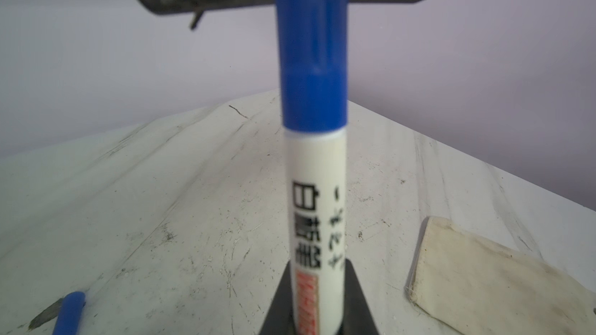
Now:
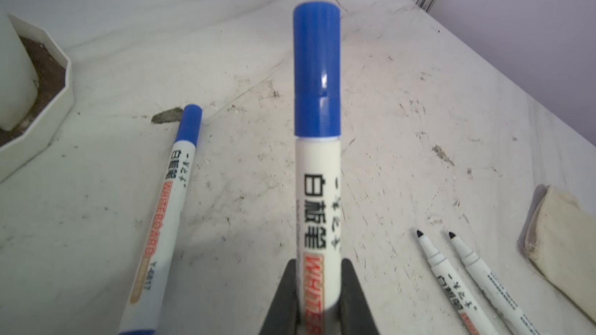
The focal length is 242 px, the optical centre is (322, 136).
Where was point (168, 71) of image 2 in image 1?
[53, 261]
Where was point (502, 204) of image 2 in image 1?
[390, 254]
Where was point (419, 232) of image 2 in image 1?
hidden
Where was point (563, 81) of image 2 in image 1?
[436, 111]
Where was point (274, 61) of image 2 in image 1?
[170, 201]
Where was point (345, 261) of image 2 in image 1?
on the gripper
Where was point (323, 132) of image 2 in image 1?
moved
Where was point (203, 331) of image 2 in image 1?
out of view
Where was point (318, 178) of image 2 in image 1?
moved
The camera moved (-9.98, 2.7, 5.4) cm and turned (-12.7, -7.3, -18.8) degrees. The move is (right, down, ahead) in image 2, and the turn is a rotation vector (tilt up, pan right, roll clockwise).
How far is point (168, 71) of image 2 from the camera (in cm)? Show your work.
Match in image 1: (53, 261)
Lens distortion: small, but non-square pixels can throw off triangulation
Depth by eye ≈ 21.5 cm
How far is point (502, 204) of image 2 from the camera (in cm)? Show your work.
Match in image 1: (390, 254)
Lens distortion: small, but non-square pixels can throw off triangulation
Depth by eye ≈ 24.2 cm
